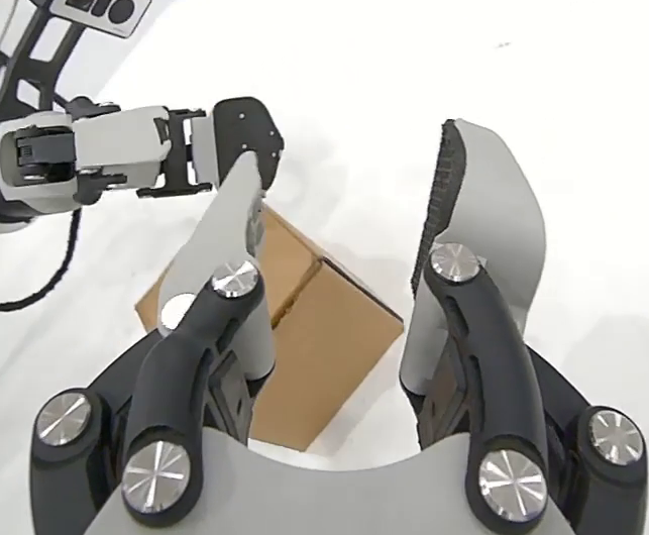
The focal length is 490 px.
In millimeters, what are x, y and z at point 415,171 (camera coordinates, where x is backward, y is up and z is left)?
(-291, 56, -52)

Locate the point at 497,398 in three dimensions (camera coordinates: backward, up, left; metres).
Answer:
(-0.070, -0.018, -0.023)

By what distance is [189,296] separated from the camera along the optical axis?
0.095 m

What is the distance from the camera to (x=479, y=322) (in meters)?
0.080

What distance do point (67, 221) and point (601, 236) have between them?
20.01 inches

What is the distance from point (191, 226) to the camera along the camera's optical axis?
39.8 centimetres

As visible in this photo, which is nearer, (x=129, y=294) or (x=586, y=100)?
(x=586, y=100)

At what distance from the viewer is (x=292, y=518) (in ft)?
0.209

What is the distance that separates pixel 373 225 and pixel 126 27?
0.193 meters

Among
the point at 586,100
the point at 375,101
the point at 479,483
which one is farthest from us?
the point at 375,101

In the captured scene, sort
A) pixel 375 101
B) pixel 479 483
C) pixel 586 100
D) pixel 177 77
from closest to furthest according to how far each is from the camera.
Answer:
pixel 479 483 → pixel 586 100 → pixel 375 101 → pixel 177 77

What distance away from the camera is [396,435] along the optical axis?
24.0 cm

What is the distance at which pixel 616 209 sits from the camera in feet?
0.706

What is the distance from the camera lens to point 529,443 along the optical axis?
0.216 feet

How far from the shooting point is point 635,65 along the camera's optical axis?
0.761ft

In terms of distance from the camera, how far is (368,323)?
9.28 inches

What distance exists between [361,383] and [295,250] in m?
0.093

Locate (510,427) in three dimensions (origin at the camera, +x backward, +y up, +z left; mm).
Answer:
(-67, -21, -24)

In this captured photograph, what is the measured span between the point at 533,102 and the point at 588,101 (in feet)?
0.103

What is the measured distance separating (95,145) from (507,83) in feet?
0.749

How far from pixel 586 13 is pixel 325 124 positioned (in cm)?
19.6

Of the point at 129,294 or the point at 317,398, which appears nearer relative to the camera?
the point at 317,398
